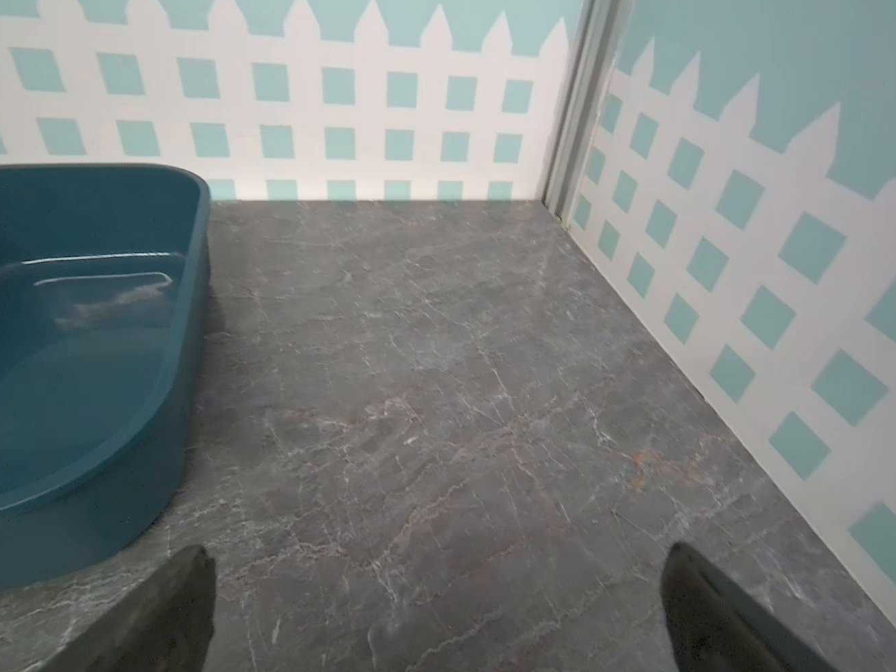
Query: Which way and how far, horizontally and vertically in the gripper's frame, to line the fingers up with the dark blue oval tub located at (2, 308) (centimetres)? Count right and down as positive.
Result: [-26.6, 3.5]
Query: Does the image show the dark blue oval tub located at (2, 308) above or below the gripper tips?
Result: above
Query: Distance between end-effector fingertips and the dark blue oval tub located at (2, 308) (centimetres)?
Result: 33.2
